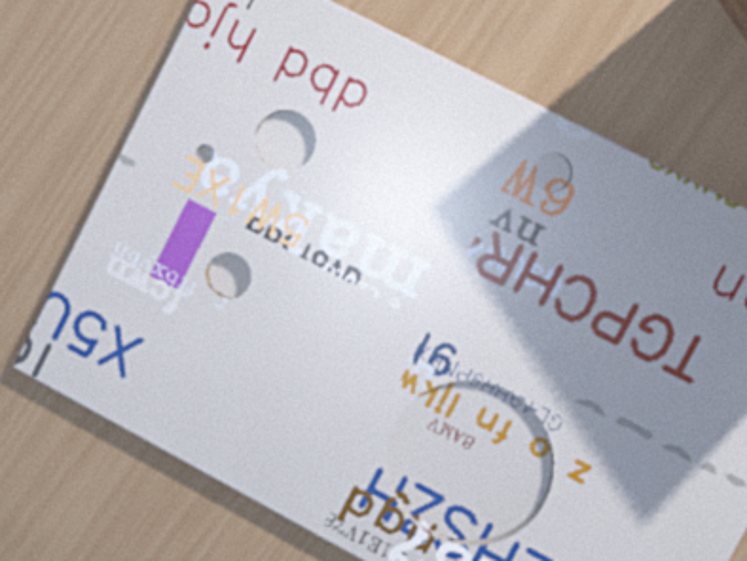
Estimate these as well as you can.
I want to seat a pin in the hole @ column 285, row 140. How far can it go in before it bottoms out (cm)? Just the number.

0.4

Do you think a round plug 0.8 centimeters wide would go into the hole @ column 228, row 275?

yes

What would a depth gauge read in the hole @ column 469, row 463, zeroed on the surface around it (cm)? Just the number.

0.4

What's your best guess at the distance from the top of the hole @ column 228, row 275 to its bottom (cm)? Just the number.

0.6

